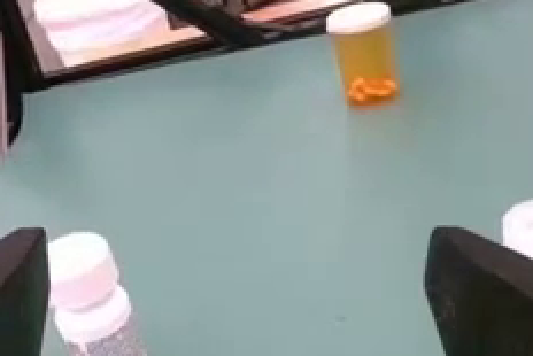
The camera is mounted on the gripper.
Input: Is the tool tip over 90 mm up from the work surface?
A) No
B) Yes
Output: B
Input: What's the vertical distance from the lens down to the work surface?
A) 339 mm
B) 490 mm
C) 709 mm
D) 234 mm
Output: D
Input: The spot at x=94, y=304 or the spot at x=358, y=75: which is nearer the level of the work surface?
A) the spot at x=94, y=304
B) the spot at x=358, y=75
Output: B
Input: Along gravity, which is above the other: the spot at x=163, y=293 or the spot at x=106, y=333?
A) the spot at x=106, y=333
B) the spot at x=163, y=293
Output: A
